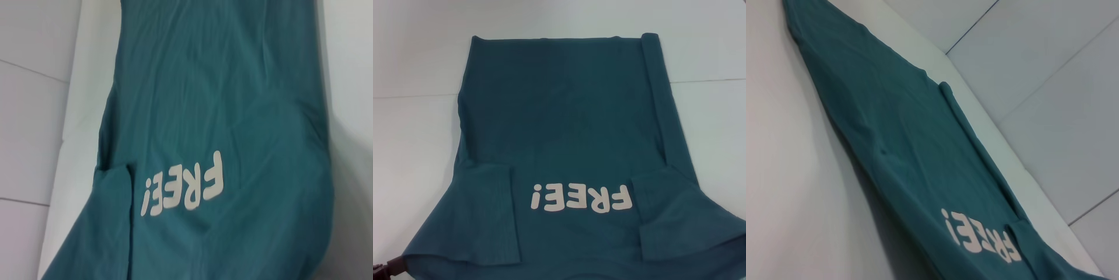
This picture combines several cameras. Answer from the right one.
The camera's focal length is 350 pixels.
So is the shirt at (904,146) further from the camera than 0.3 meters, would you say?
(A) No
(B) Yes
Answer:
B
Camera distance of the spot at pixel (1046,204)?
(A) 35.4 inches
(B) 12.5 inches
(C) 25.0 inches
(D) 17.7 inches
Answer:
A
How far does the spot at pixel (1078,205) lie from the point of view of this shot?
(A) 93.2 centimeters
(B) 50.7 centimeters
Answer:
A
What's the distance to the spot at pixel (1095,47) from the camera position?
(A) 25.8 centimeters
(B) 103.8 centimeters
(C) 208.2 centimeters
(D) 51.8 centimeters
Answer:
B
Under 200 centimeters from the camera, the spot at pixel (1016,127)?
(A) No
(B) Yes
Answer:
B
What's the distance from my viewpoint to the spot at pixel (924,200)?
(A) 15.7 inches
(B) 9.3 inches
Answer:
A
